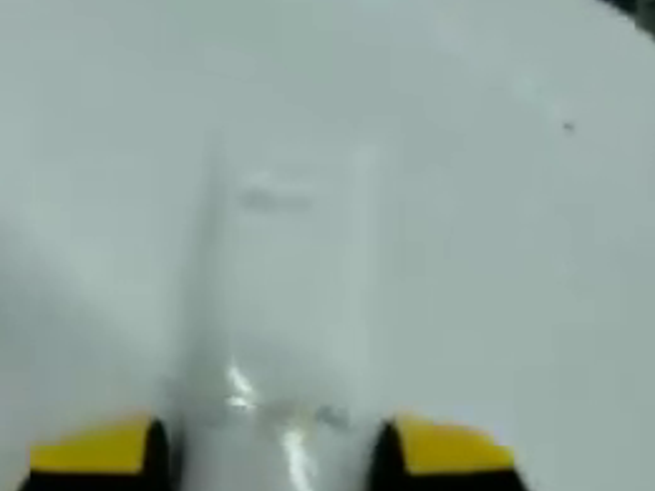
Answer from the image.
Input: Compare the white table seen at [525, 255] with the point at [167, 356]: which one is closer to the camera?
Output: The point at [167, 356] is closest.
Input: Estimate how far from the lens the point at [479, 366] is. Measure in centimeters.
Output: Estimated at 17.4 cm.
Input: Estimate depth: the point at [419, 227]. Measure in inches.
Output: Estimated at 8.2 in.
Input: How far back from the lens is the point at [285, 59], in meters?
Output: 0.258 m.
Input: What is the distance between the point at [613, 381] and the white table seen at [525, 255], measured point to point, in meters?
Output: I'd say 0.069 m.
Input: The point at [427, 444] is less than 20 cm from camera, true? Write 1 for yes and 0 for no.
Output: 1
